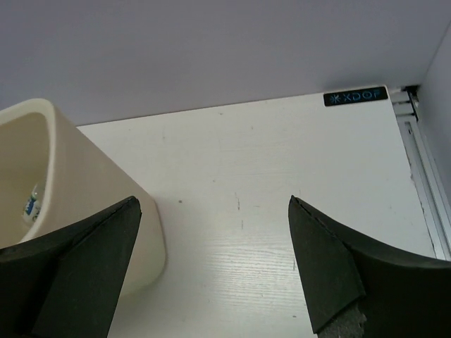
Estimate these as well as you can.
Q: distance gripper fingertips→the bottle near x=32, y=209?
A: 13.7 in.
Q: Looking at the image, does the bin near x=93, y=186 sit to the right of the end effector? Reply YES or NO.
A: NO.
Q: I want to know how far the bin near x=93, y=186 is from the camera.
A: 12.4 in.
